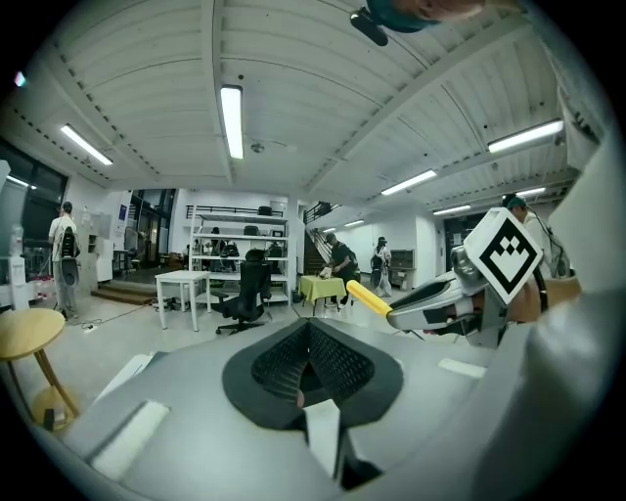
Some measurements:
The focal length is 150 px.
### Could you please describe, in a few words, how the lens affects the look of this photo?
Strong fisheye distortion, dark corners

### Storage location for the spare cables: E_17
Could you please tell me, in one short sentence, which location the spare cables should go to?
The spare cables should go to E_17.

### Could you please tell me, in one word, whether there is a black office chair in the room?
Yes

### When you look at this picture and think about how far things are from the camera, which would you say is nearer, the surface at (418,191) or the surface at (201,300)?
The surface at (201,300).

### Compute the depth of the yellow handle at pixel (368,297) in camera coordinates.
0.20 m.

### Can you tell how far the surface at (345,186) is from the camera?
3.65 m.

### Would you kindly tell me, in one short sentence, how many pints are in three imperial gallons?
There are 24 imperial pints in three imperial gallons.

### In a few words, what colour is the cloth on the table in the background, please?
Light yellow-green

### Check whether the distance from the camera to the surface at (349,267) exceeds 2 m.
Yep.

